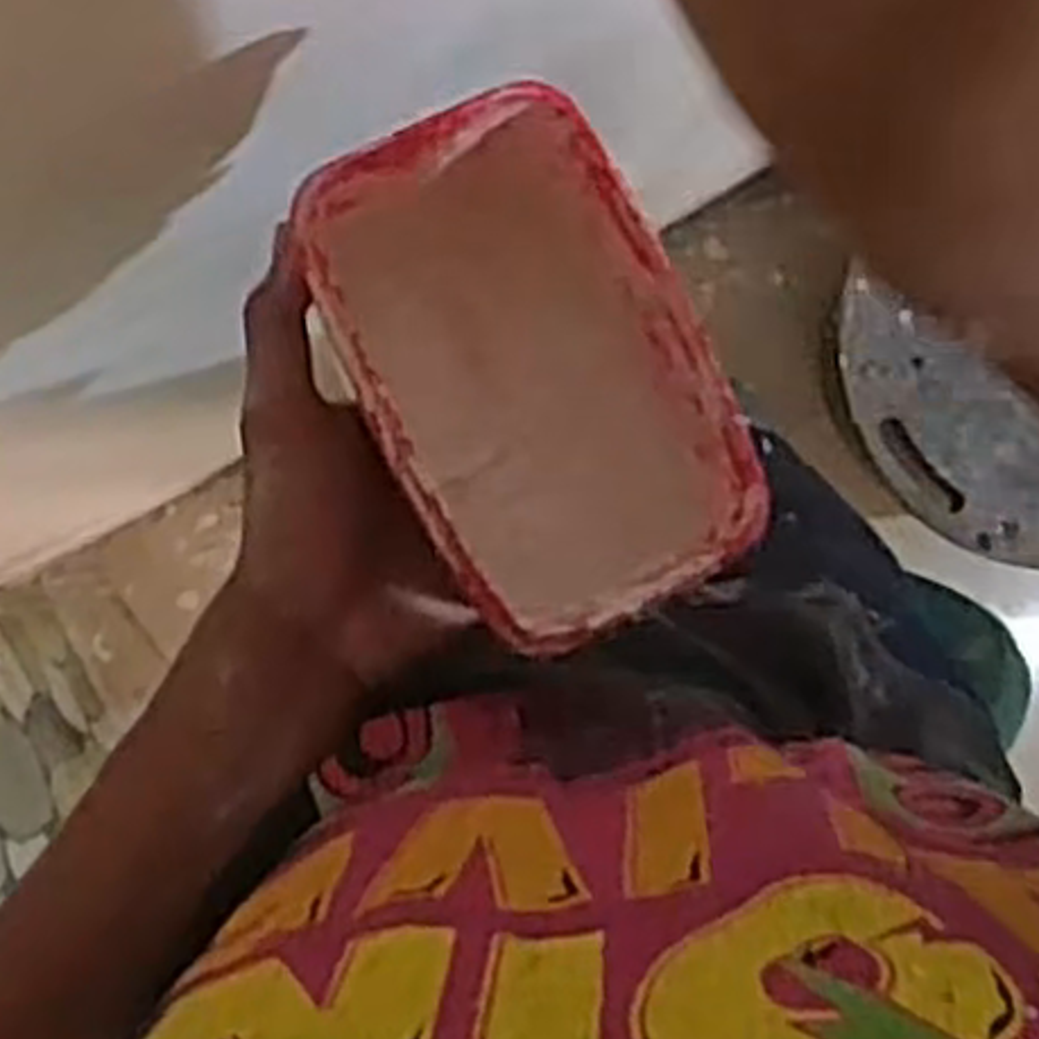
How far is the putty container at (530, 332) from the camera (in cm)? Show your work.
Edges: (408, 125), (651, 608)
Actual size ≈ 17.0 cm
Apparent size = √((651 − 408)² + (608 − 125)²) = 541 px
Focal length ≈ 1650 px
Distance from the camera = focal length × actual size / apparent size = 1650 × 17.0 / 541 = 51.8 cm
